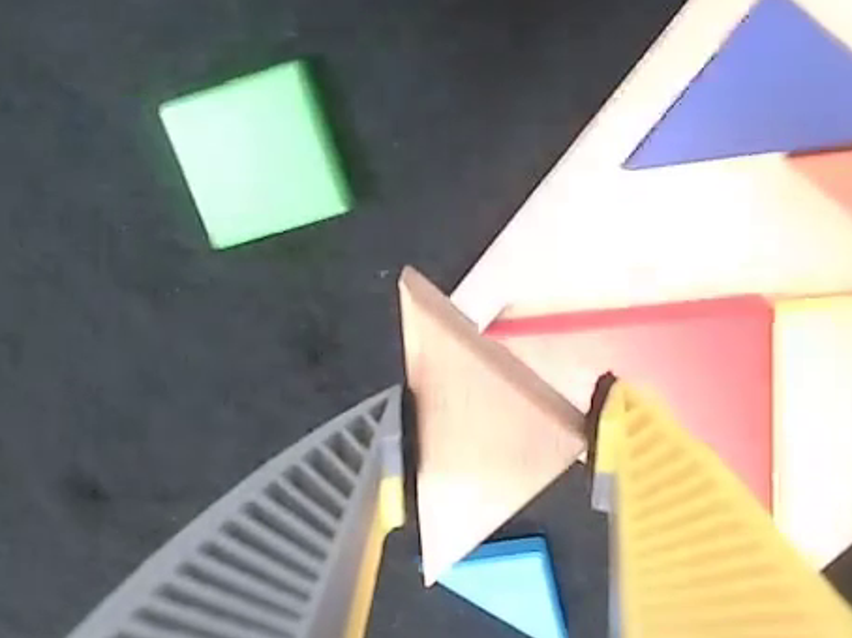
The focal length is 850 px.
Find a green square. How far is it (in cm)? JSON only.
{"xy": [256, 152], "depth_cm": 19.4}
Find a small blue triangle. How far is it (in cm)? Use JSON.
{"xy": [507, 584], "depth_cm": 22.9}
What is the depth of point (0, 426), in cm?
23.8
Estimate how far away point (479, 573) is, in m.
0.23
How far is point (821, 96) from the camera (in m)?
0.18
